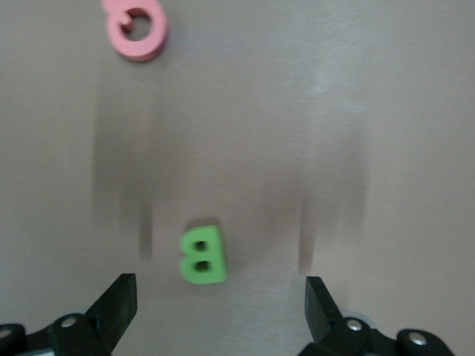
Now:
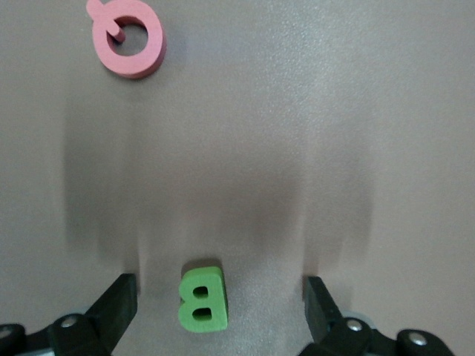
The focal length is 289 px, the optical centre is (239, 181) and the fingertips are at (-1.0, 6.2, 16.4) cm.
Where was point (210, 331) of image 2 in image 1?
[210, 283]
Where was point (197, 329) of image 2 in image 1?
[197, 281]
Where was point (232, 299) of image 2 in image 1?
[232, 256]
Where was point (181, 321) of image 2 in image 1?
[182, 273]
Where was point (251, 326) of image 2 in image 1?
[249, 282]
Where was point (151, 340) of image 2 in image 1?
[155, 293]
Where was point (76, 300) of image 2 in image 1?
[93, 266]
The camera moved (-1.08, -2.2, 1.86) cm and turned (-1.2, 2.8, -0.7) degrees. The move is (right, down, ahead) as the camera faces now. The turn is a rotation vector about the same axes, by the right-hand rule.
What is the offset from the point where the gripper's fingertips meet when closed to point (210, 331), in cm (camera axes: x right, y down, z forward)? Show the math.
Same point in image 1: (210, 283)
Lens distortion: small
Without the rotation = (210, 283) rotated by (1.2, -2.8, 0.7) degrees = (195, 276)
Disparity in y = 276 - 331 = -55 px
Pixels from centre = 276 - 181 = 95 px
Depth = (focal length * move down - pixels from centre * move ahead) / disparity = (289 * (-2.2) - 95 * 1.86) / (-55) = (-635.8 - 176.7) / (-55) = -812.5 / (-55) = 14.8 cm
Right of the camera = (x - centre x) * depth / focal length = (210 - 239) * 14.8 / 289 = -1.5 cm
Down from the camera = (y - centre y) * depth / focal length = (331 - 181) * 14.8 / 289 = 7.7 cm
From the fingertips = (right, down, depth) - fingertips = (-1.5, 7.7, 14.8) - (-1.0, 6.2, 16.4) = (-0.5, 1.5, -1.6) cm
If I closed now, would that point be between the fingertips? maybe
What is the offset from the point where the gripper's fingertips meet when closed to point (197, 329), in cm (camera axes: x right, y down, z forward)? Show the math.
Same point in image 1: (197, 281)
Lens distortion: small
Without the rotation = (197, 281) rotated by (1.2, -2.8, 0.7) degrees = (182, 274)
Disparity in y = 274 - 329 = -55 px
Pixels from centre = 274 - 181 = 93 px
Depth = (focal length * move down - pixels from centre * move ahead) / disparity = (289 * (-2.2) - 93 * 1.86) / (-55) = (-635.8 - 172.98) / (-55) = -808.78 / (-55) = 14.7 cm
Right of the camera = (x - centre x) * depth / focal length = (197 - 239) * 14.7 / 289 = -2.1 cm
Down from the camera = (y - centre y) * depth / focal length = (329 - 181) * 14.7 / 289 = 7.5 cm
From the fingertips = (right, down, depth) - fingertips = (-2.1, 7.5, 14.7) - (-1.0, 6.2, 16.4) = (-1.1, 1.3, -1.7) cm
If I closed now, would that point be between the fingertips? maybe
